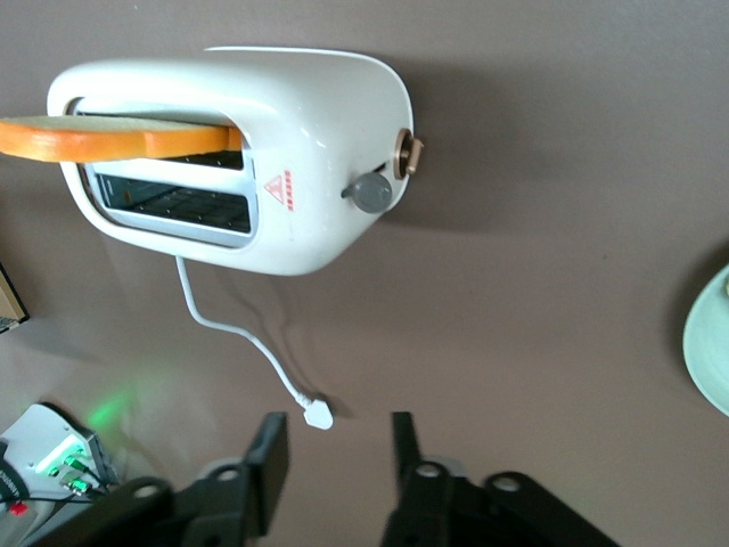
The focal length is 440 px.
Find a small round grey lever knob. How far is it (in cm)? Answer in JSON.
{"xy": [370, 193], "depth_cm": 25.8}
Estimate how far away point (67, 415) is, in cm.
87.7
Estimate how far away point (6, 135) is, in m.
0.202
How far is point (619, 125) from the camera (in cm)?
31.8
